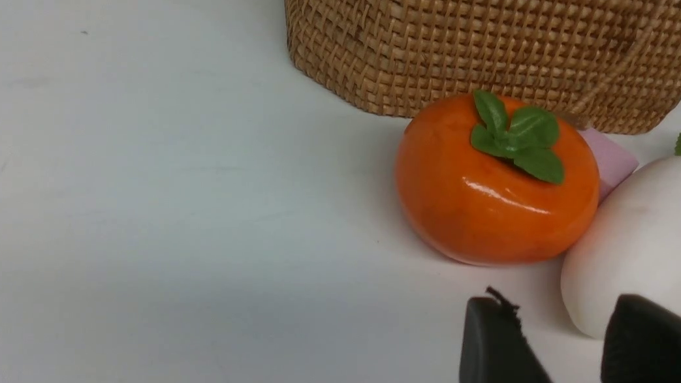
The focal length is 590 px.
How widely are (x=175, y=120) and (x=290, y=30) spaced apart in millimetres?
95

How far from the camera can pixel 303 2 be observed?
0.321 metres

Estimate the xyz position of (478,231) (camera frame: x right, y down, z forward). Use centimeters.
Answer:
(5.3, 1.5, 22.6)

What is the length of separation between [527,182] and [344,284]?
0.083 meters

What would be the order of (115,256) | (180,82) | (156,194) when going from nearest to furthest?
(115,256)
(156,194)
(180,82)

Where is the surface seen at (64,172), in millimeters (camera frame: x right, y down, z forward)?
(-117, -8, 250)

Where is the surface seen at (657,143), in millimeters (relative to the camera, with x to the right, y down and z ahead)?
(202, -31, 383)

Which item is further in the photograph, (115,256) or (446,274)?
(446,274)

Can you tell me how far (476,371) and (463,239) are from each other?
0.136 meters

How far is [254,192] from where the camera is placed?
0.268m

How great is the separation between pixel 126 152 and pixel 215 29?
11.9 cm

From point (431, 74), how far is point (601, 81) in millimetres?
99

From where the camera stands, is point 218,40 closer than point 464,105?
No

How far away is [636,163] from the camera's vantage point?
0.301 metres

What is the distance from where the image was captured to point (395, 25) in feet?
0.948

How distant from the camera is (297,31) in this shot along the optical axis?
332 mm

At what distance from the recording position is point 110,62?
1.011 ft

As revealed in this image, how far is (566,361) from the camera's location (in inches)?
9.58

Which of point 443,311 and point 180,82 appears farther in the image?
point 180,82

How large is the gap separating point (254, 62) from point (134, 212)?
0.131 meters

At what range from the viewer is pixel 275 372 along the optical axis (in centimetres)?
20.9

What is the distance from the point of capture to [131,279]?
0.725ft

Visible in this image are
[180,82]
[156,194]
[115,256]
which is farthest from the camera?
[180,82]
